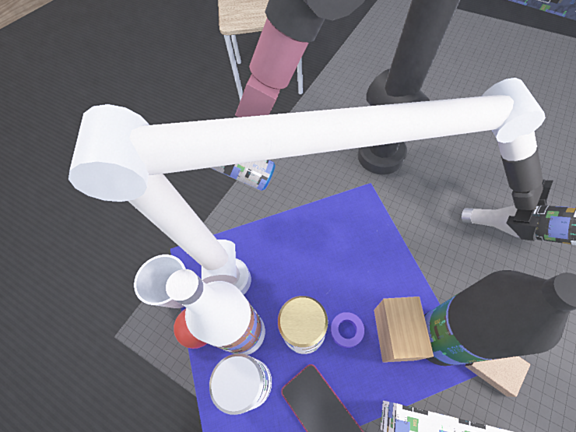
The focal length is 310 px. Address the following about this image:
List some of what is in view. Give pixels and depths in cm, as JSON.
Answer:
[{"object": "cup", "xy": [156, 281], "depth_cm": 57.5}, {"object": "phone", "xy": [324, 415], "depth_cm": 48.1}]

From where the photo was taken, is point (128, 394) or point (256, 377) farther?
point (128, 394)

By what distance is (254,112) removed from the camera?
401mm

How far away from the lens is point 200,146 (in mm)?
274

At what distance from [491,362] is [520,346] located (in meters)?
0.226

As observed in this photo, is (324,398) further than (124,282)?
No

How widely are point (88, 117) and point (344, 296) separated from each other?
1.548 ft

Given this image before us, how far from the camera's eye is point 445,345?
42.3 cm

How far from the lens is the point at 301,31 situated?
33.1cm

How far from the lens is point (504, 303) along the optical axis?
0.304 metres

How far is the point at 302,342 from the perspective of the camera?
0.439 m

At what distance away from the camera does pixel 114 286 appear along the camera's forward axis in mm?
1498

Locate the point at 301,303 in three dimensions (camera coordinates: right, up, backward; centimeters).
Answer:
(2.1, -13.2, -46.6)

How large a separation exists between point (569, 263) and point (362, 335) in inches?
16.71

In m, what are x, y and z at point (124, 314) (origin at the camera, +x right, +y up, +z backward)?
(-0.741, -0.445, -1.432)

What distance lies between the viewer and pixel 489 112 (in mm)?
370

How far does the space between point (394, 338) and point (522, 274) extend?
20.3cm

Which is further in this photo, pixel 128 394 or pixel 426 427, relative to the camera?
pixel 128 394
